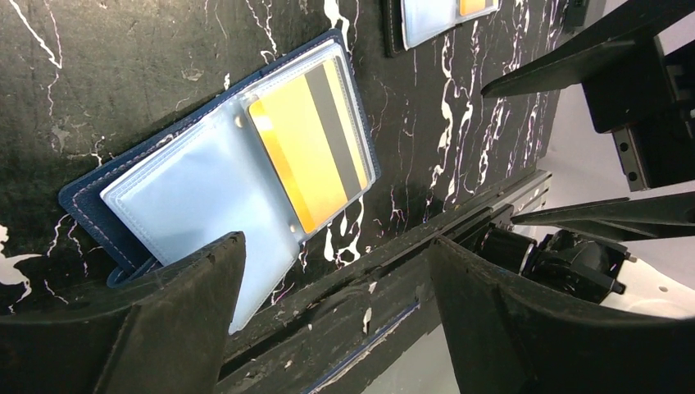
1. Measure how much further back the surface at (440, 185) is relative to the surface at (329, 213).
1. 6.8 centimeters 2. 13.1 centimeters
2
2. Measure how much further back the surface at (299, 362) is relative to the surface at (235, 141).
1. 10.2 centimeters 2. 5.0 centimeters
1
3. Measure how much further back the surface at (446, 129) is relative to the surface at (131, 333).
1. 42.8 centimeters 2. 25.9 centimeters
2
